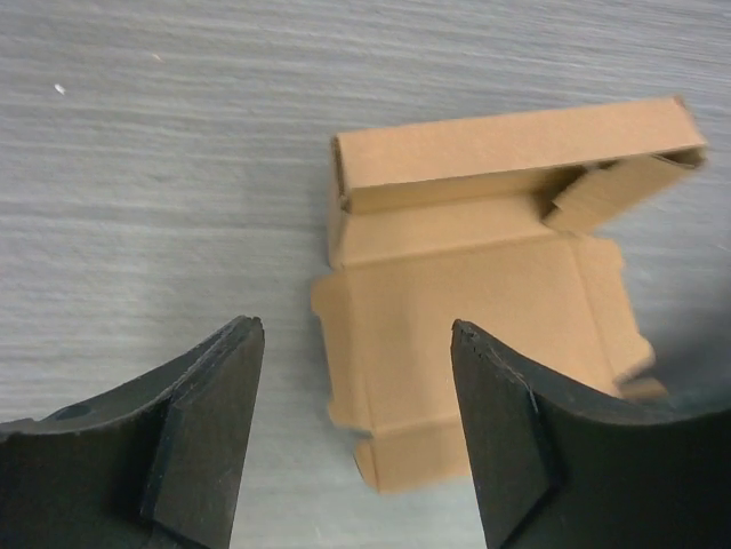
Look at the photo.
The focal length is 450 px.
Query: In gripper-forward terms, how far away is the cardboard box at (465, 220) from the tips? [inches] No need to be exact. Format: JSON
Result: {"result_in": 3}
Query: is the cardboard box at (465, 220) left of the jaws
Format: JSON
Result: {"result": false}
